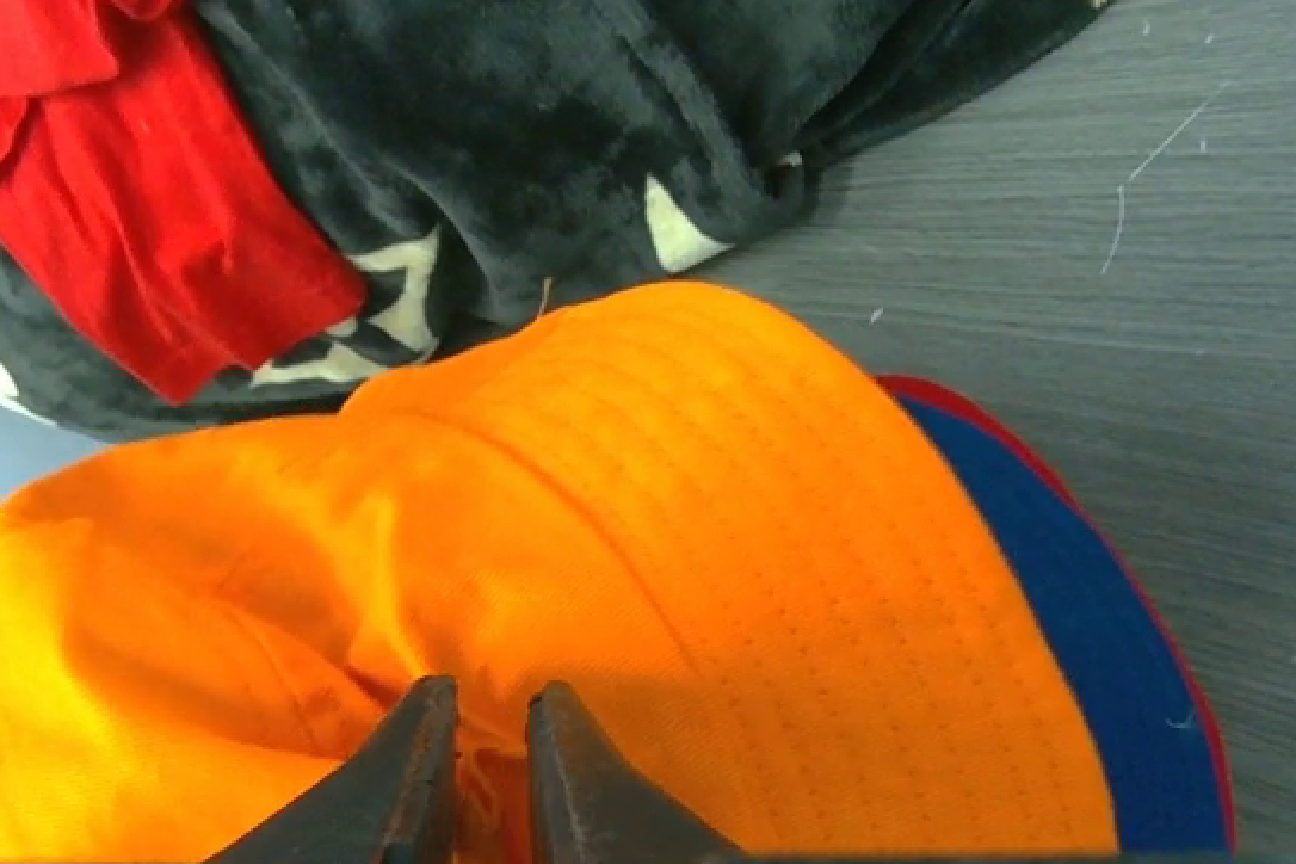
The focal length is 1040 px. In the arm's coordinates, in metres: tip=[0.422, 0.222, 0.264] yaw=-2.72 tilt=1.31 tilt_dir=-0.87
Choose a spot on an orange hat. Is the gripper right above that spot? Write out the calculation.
Orange hat: pixel (628, 507)
Going straight down, the gripper lands at: (498, 700)
Error right in the image ≈ 0.010 m
Error up in the image ≈ 0.033 m
Image right, in the arm's axes = (cos(yaw), sin(yaw)) = (cos(-2.72), sin(-2.72)) = (-0.912, -0.409)
Image up, in the arm's axes = (-sin(yaw), cos(yaw)) = (0.409, -0.912)
Move = error right × image right + error up × image up = 0.010 × (-0.912, -0.409) + 0.033 × (0.409, -0.912) = (0.004, -0.034) m
New position = tip + move = (0.422, 0.222) + (0.004, -0.034) = (0.426, 0.188) m
Length of the move = √(0.004² + (-0.034)²) = 0.034 m
Lined up (within 0.02 m)? 0.034 ≥ 0.02, so no
